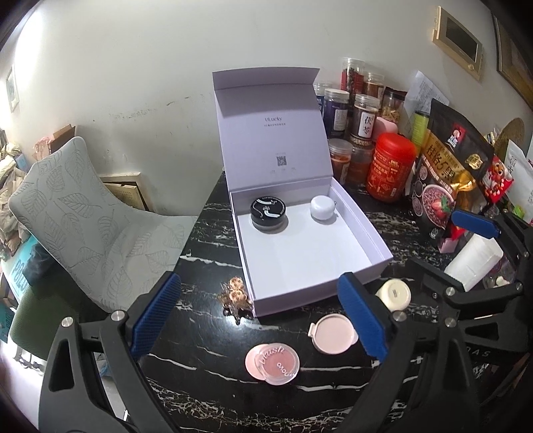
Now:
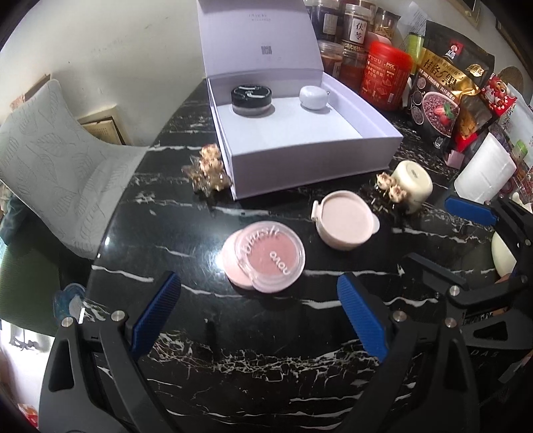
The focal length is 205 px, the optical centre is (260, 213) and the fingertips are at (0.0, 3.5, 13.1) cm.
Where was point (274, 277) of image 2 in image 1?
[279, 377]
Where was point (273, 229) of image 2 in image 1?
[280, 348]
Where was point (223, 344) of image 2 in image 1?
[244, 409]
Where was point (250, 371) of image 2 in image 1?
[260, 425]
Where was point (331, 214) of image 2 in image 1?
[322, 332]
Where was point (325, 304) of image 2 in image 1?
[313, 388]
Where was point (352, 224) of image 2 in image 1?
[337, 339]
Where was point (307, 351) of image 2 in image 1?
[298, 415]
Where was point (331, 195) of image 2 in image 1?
[325, 317]
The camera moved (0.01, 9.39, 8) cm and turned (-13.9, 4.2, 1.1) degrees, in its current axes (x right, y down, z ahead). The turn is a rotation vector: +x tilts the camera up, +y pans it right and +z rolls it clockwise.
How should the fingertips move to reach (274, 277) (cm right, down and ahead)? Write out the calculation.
Match in image 1: (279, 377)
Lens distortion: too large to triangulate
Estimated depth ≈ 14.1 cm
Right of the camera ≈ 1.0 cm
Down from the camera ≈ 4.6 cm
Offset = (right, down, depth) - fingertips = (1.0, 4.6, 14.1) - (0.0, 3.5, 13.1) = (1.0, 1.1, 1.0) cm
Between the fingers? maybe
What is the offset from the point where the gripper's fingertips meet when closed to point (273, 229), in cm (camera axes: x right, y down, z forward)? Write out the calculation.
Match in image 1: (280, 348)
Lens distortion: too large to triangulate
Estimated depth ≈ 16.0 cm
Right of the camera = (x - centre x) * depth / focal length = (273 - 260) * 16.0 / 205 = 1.0 cm
Down from the camera = (y - centre y) * depth / focal length = (229 - 213) * 16.0 / 205 = 1.2 cm
Offset = (right, down, depth) - fingertips = (1.0, 1.2, 16.0) - (0.0, 3.5, 13.1) = (1.0, -2.3, 2.9) cm
Between the fingers? no
